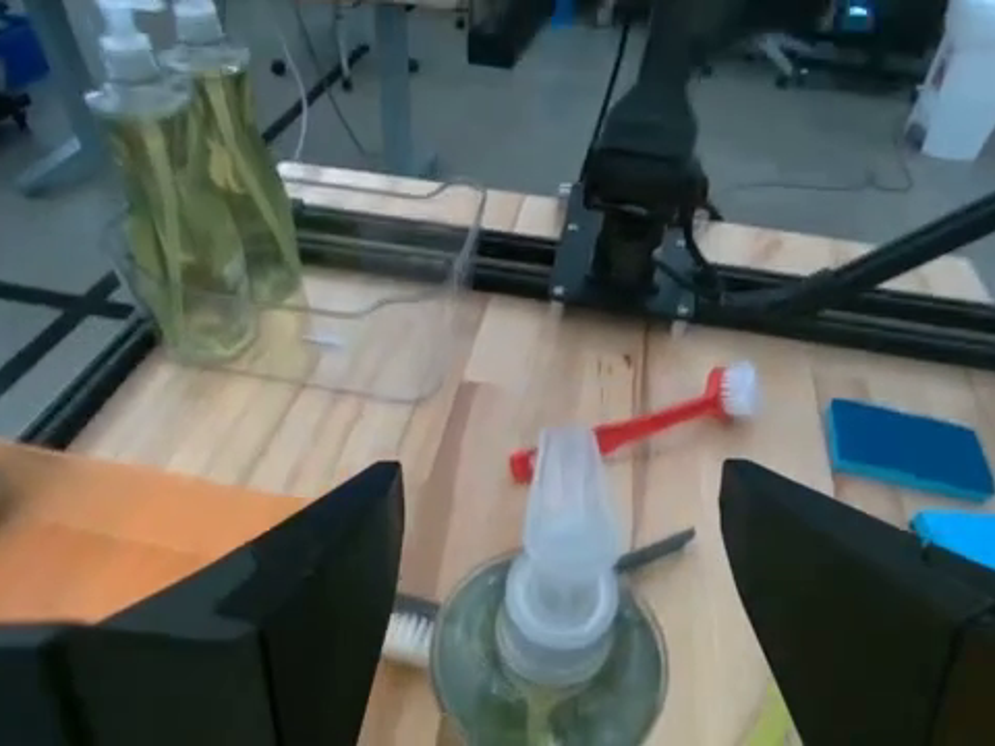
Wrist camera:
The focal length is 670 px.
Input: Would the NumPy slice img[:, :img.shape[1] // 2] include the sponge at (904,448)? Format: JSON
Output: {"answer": "no"}
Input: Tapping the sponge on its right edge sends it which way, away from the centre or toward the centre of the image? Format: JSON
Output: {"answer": "toward the centre"}
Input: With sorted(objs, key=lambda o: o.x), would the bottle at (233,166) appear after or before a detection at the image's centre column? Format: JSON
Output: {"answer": "before"}
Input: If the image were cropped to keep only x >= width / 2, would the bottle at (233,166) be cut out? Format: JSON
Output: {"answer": "yes"}
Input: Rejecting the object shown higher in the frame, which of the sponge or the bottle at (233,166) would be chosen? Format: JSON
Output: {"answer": "the sponge"}
